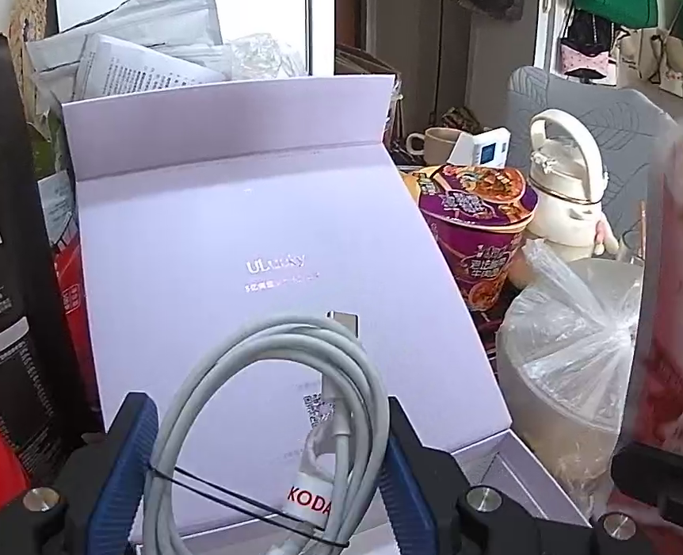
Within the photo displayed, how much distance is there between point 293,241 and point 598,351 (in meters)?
0.205

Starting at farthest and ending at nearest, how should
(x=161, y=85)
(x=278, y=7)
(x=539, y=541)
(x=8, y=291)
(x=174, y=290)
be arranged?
1. (x=278, y=7)
2. (x=161, y=85)
3. (x=174, y=290)
4. (x=8, y=291)
5. (x=539, y=541)

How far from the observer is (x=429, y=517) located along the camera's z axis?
78 mm

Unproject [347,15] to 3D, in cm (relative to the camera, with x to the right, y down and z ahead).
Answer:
(11.6, -205.0, 344.6)

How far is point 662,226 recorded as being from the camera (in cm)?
11.2

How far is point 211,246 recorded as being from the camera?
0.913 ft

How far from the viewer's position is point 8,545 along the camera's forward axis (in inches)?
2.16

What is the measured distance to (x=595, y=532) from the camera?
0.071 metres

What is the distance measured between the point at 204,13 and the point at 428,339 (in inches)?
13.67

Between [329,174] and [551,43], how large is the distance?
176.5 cm

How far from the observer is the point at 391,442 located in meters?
0.102

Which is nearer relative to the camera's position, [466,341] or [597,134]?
[466,341]

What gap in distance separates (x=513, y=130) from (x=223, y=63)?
23.43 inches

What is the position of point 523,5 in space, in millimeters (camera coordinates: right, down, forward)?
(806, -1111, 1706)

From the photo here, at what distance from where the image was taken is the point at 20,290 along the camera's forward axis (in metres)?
0.197

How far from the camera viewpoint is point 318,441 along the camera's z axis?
0.105 meters

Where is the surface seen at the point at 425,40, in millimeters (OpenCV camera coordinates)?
(601, -1525, 2888)

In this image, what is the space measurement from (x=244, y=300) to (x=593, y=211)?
35.7 cm

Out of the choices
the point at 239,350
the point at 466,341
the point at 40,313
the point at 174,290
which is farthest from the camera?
the point at 466,341

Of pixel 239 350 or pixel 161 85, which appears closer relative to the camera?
pixel 239 350

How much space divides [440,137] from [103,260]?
1.909 ft

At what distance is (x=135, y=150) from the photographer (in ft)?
0.922

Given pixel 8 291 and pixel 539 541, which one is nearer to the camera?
pixel 539 541
